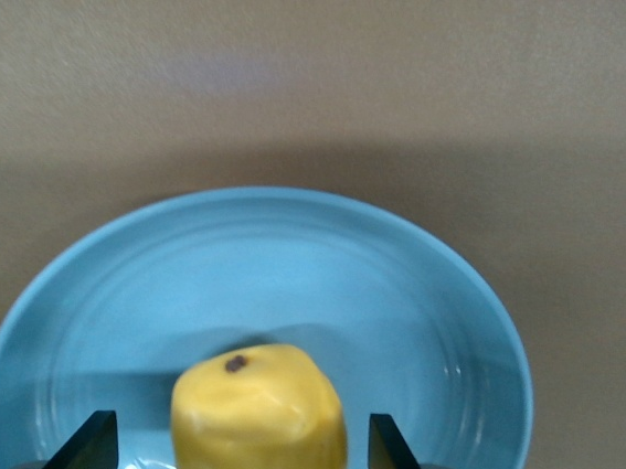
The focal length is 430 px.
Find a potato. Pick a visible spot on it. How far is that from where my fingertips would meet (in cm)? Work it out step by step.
Where the fingertips would meet: at (247, 422), depth ≈ 16.4 cm
Potato: at (260, 436), depth ≈ 13.6 cm
Ahead = object depth - fingertip depth = 13.6 - 16.4 = -2.8 cm
Right of the fingertips ≈ 0.6 cm
Down from the fingertips ≈ -0.6 cm
Straight-line distance = √(ahead² + right² + down²) = √((-2.8)² + 0.6² + (-0.6)²) = 2.9 cm
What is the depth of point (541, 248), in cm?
16.1
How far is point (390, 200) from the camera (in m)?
0.153
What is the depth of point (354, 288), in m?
0.155
